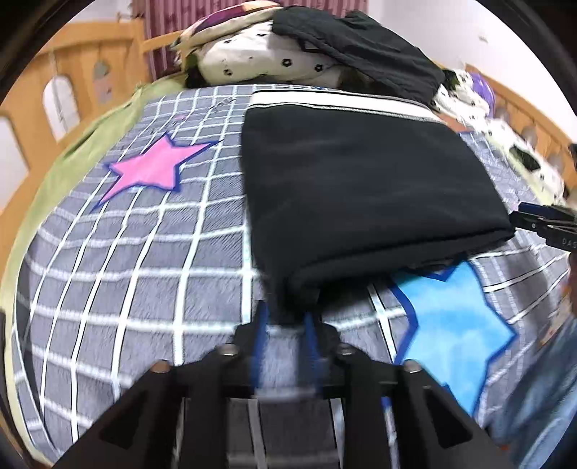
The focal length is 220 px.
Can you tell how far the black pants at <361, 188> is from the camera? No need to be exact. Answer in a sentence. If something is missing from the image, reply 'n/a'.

The z-distance from the camera to the black pants at <361, 188> is 6 inches.

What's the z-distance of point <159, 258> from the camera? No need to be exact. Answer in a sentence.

Point <159, 258> has a depth from the camera of 6 inches.

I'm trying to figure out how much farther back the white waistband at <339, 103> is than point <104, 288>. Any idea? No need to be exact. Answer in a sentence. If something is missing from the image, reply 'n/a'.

The distance from the camera to the white waistband at <339, 103> minus the distance to point <104, 288> comes out to 4 inches.

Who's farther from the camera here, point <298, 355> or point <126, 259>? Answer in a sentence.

In this photo, of point <298, 355> and point <126, 259>, the more distant one is point <126, 259>.

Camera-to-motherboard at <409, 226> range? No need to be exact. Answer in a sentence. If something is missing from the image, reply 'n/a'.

n/a

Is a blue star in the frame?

yes

